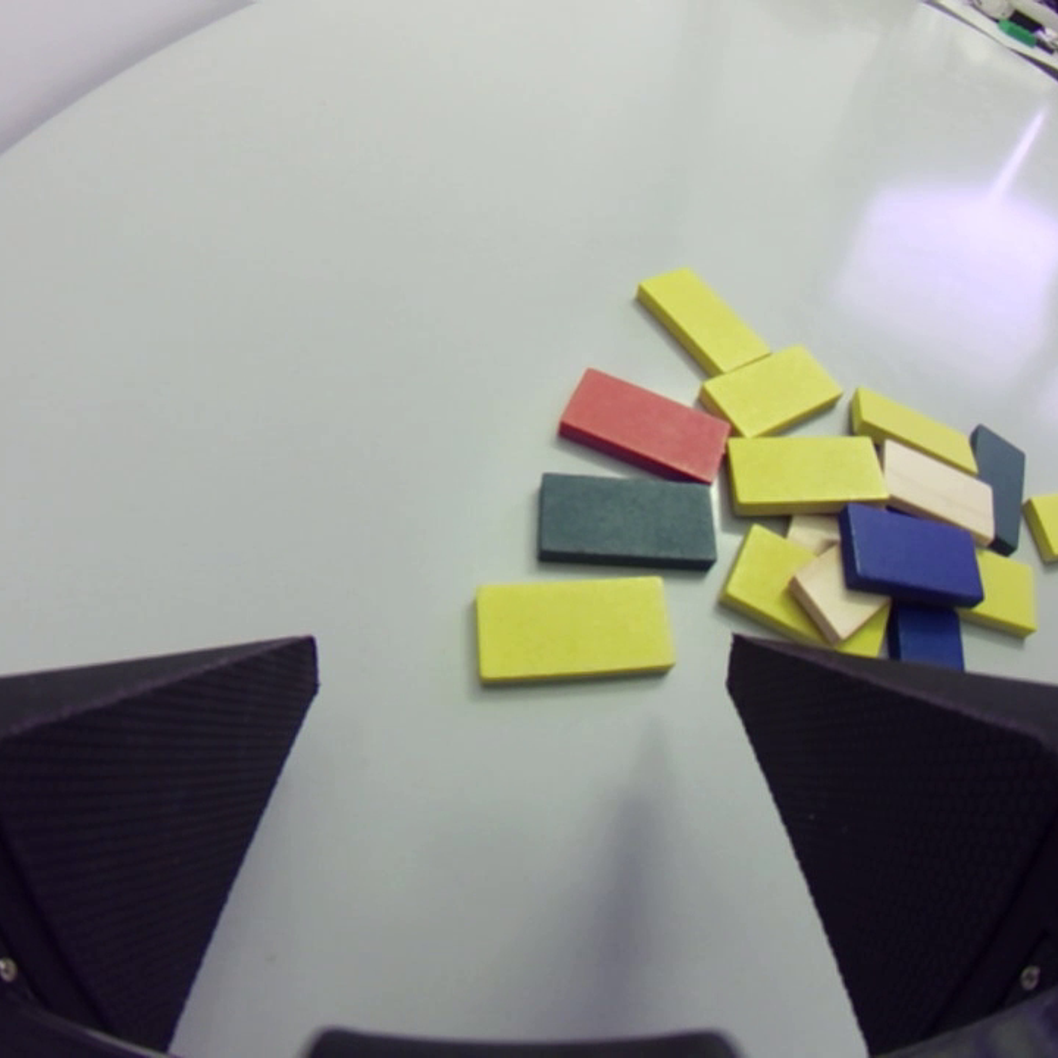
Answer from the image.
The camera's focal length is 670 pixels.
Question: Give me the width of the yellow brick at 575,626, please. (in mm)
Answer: 22mm

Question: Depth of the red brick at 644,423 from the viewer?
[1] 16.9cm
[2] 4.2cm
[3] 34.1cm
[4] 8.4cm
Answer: 1

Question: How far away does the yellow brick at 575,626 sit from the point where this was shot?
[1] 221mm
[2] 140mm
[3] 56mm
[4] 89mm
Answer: 2

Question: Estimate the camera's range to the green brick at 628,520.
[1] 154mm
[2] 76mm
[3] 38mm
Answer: 1

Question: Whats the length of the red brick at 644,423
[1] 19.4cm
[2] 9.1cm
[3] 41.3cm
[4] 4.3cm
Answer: 4

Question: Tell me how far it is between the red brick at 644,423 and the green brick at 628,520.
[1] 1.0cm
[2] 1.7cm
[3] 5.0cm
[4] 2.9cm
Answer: 4

